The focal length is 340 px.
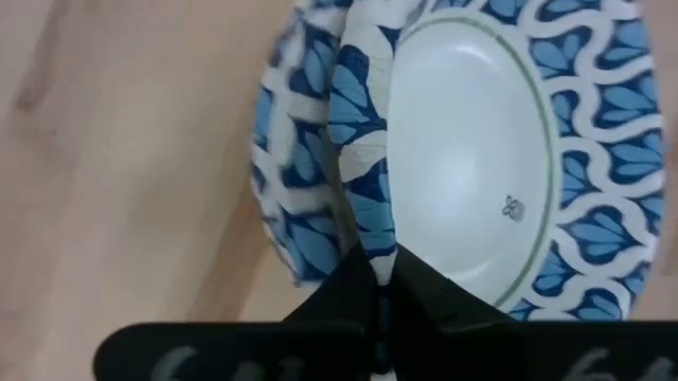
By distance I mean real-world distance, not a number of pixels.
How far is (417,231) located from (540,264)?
0.239ft

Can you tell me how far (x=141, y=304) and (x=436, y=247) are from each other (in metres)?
0.154

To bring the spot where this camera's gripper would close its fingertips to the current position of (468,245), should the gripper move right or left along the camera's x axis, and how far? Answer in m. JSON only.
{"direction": "right", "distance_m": 0.051}

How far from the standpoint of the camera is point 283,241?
0.383 ft

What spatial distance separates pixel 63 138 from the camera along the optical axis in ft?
0.515

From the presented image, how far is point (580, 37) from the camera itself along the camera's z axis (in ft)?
0.538

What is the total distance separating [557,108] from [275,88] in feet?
0.486

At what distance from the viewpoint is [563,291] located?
16.4 cm

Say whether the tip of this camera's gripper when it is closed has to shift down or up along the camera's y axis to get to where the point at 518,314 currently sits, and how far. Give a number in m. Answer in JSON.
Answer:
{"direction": "down", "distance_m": 0.038}

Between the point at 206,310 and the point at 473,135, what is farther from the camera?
the point at 206,310

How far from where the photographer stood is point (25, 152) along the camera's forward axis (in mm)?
153

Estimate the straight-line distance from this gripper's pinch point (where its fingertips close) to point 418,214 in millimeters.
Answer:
49

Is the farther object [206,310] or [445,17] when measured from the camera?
[206,310]

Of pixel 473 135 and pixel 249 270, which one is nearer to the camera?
pixel 473 135

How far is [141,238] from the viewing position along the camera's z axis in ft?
0.572

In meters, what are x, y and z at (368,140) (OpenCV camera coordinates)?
(0.006, -0.014, 0.086)

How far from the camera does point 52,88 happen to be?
153 millimetres

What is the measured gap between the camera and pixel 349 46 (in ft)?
0.287

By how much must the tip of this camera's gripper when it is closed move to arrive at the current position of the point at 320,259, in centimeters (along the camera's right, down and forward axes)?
(-1.7, 0.2, 0.1)

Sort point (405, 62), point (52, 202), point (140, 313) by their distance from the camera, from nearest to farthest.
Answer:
point (405, 62) < point (52, 202) < point (140, 313)

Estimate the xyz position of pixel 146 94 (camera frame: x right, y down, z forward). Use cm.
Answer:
(-9.6, -4.9, 16.7)

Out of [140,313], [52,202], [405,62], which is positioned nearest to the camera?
[405,62]

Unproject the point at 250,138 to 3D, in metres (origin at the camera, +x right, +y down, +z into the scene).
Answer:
(-0.050, -0.031, 0.187)

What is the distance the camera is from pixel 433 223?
0.156 metres

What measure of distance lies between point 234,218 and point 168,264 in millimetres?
41

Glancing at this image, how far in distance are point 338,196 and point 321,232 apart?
0.043 ft

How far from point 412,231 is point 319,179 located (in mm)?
62
